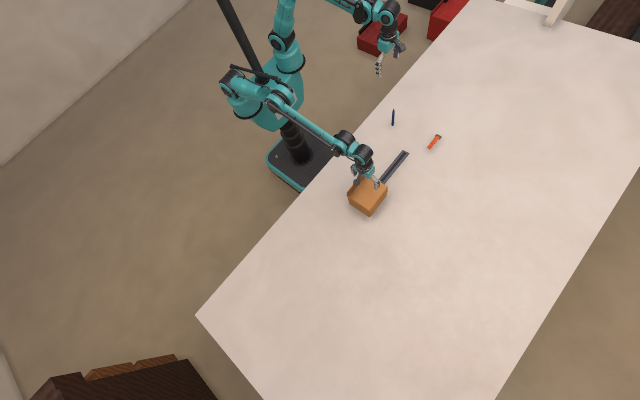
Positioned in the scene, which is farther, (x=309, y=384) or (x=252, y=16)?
(x=252, y=16)

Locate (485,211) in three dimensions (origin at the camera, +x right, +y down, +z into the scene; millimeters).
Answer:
(823, 57, 1415)

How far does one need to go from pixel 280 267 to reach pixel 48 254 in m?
2.739

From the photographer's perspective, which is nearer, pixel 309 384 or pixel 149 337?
pixel 309 384

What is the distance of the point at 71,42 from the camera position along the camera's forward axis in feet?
10.580

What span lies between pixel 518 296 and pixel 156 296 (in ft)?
8.349

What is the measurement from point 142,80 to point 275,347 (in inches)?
141.09

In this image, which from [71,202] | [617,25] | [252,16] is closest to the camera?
[617,25]

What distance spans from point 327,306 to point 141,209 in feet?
7.427

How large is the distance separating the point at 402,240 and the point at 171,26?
163.50 inches

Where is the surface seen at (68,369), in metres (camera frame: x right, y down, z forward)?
(-2.033, 1.370, 2.300)

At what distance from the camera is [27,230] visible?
115.36 inches

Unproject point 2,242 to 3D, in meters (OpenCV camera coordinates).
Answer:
(-3.276, 0.438, 2.935)

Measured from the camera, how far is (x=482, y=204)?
4.692 feet

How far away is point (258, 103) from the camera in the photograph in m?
1.512

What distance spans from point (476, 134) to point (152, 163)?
2933mm

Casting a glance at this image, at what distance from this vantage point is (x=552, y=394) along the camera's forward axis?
167.5cm

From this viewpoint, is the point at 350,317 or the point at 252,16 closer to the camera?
the point at 350,317

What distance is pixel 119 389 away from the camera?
1507mm

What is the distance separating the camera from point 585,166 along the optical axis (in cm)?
140.2

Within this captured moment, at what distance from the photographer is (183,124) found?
3058 mm

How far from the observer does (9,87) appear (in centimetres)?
305.3

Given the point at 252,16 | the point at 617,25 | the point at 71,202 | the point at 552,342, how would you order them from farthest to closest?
1. the point at 252,16
2. the point at 71,202
3. the point at 617,25
4. the point at 552,342
